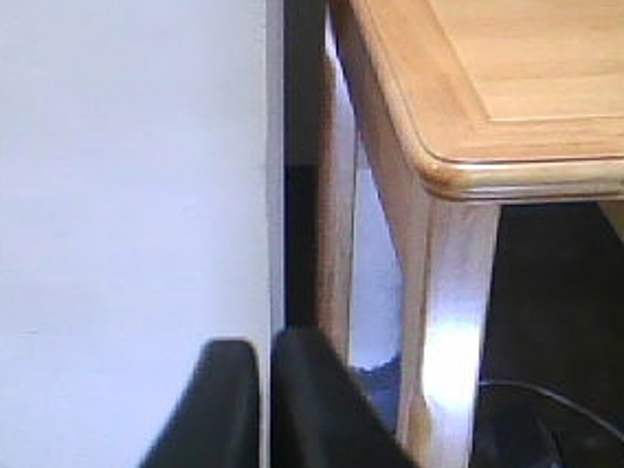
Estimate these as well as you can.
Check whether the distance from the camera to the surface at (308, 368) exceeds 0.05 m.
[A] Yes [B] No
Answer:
[A] Yes
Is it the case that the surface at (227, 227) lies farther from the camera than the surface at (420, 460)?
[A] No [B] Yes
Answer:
[B] Yes
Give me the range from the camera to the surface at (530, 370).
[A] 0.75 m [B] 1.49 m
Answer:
[B] 1.49 m
